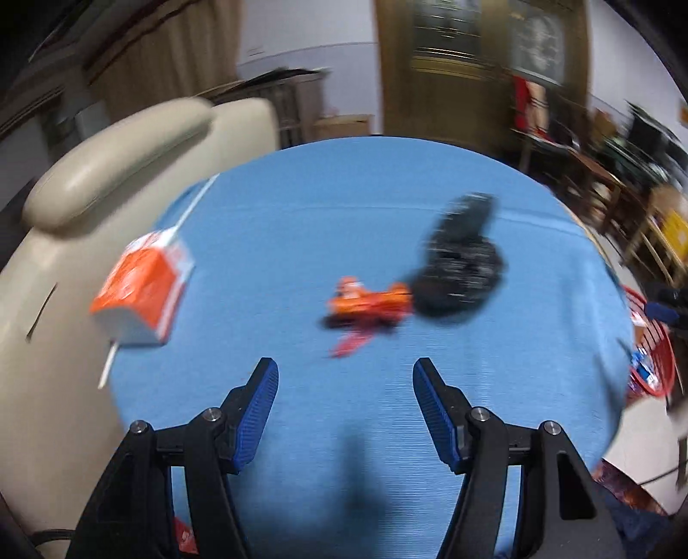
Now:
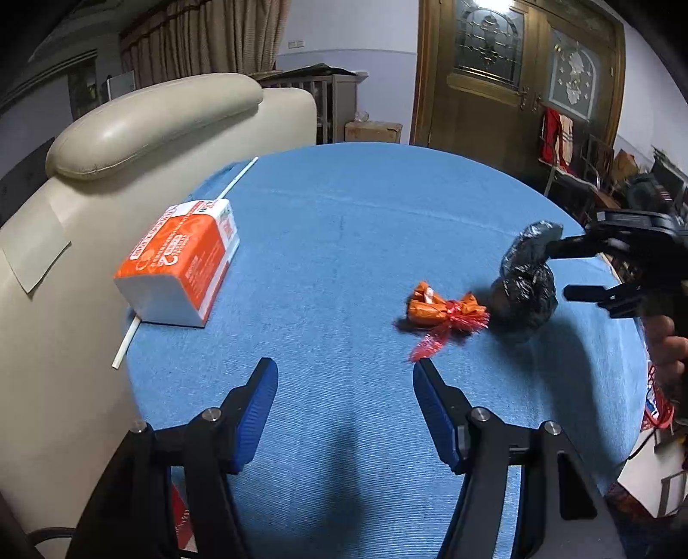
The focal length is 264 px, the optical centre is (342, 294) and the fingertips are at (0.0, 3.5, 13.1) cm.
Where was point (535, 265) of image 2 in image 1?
[468, 243]
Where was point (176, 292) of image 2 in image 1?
[135, 318]
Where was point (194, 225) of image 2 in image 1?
[145, 257]
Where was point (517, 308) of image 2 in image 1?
[449, 290]
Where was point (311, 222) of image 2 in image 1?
[265, 232]
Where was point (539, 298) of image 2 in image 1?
[472, 276]
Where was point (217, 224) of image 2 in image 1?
[163, 254]
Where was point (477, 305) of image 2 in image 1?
[404, 293]
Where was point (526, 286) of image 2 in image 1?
[458, 266]
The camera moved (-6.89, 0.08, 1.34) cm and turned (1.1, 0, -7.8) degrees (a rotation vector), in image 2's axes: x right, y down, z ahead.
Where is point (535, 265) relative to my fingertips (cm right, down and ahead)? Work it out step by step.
In image 1: (468, 243)
Lens distortion: too large to triangulate
Depth ≈ 20.5 cm
Right of the camera ≈ 18.6 cm
Down from the camera ≈ -2.8 cm
Offset = (right, down, depth) - fingertips = (18.6, -2.8, 20.5) - (0.0, 3.5, 13.1) = (18.6, -6.3, 7.4) cm
Would the fingertips close on that exact spot? no
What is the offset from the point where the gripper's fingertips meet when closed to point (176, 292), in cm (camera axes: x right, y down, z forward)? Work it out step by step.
In image 1: (135, 318)
Lens distortion: too large to triangulate
Depth ≈ 19.2 cm
Right of the camera ≈ -14.1 cm
Down from the camera ≈ -0.2 cm
Offset = (right, down, depth) - fingertips = (-14.1, -0.2, 19.2) - (0.0, 3.5, 13.1) = (-14.1, -3.7, 6.1) cm
Would the fingertips close on that exact spot? no
